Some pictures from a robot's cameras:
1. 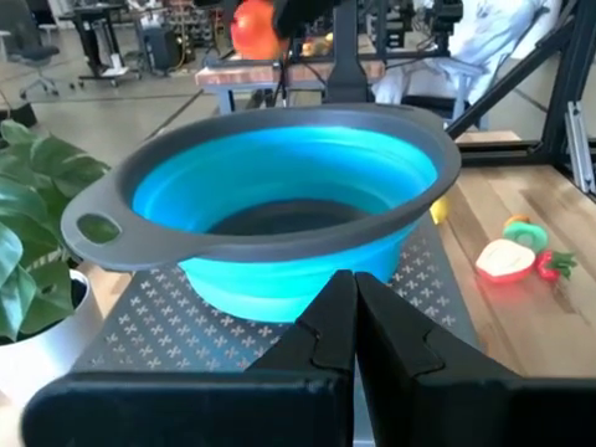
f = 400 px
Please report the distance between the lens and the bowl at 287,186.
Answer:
13.2 inches
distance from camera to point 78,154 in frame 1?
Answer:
12.6 inches
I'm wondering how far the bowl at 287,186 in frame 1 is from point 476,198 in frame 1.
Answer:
17.7 inches
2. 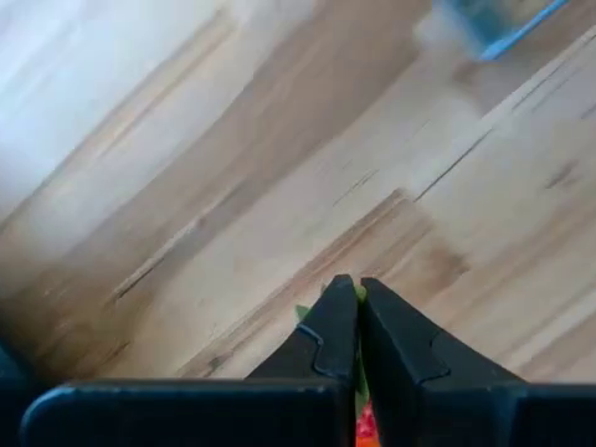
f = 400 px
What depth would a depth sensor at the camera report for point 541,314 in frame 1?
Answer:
16.6 inches
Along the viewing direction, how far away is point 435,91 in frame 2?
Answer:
6.1 inches
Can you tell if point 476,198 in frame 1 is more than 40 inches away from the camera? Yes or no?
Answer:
No
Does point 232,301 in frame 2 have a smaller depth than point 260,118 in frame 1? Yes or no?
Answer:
Yes
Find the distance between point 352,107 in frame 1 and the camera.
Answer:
12.1 inches
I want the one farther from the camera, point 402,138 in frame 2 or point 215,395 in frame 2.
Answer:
Point 402,138 in frame 2
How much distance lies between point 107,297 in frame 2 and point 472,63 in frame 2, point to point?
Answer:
7.0 inches
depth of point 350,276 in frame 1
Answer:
4.0 inches
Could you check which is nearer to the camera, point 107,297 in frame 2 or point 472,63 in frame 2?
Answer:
Point 472,63 in frame 2
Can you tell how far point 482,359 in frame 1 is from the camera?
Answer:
2.4 inches
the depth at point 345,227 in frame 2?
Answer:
6.4 inches
